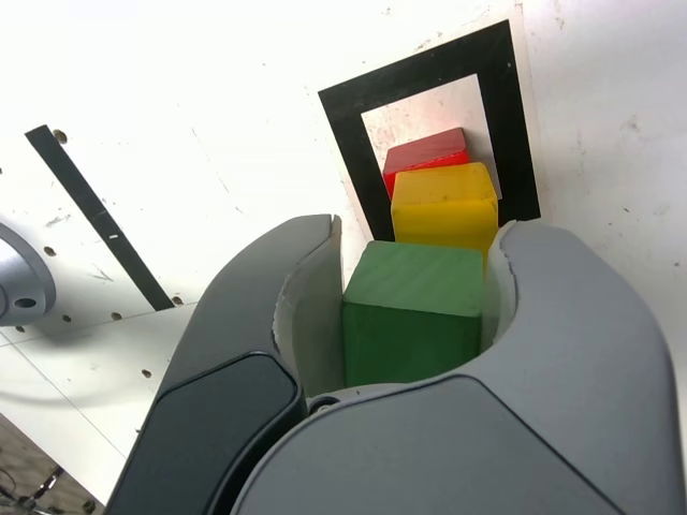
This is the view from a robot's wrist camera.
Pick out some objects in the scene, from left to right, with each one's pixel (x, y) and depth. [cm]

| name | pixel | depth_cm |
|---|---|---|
| red block | [448, 147] | 20.1 |
| yellow block | [449, 206] | 15.5 |

